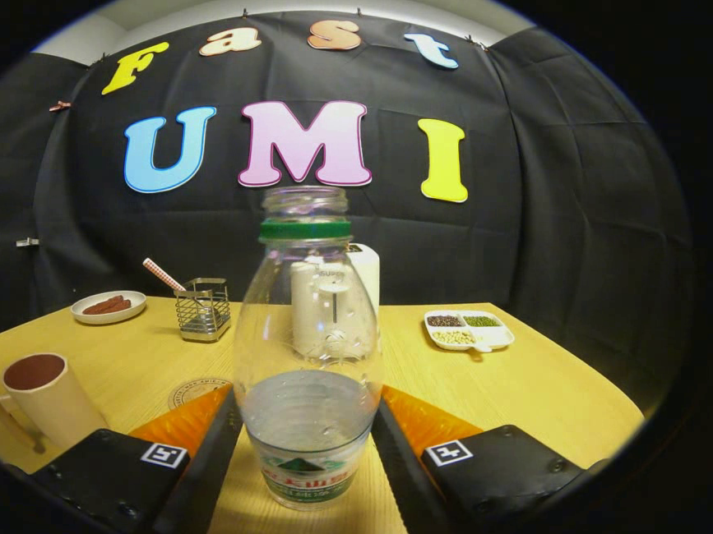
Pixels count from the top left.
1. Give me the depth of the spot at pixel column 430, row 348. Answer in cm. Return JSON.
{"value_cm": 41.6}
2. What's the distance to the spot at pixel column 217, row 128 from the camera position in cm? Return JSON.
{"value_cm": 57.8}
3. how about the bottle at column 308, row 358, is it farther than 6cm from the camera
Return JSON.
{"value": true}
4. What's the depth of the spot at pixel column 408, row 352 in this frame in cm? Return JSON.
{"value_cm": 40.5}
5. In terms of depth, which comes first from the camera: the spot at pixel column 123, row 118 or the spot at pixel column 375, row 278? Return JSON.
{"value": "spot at pixel column 375, row 278"}
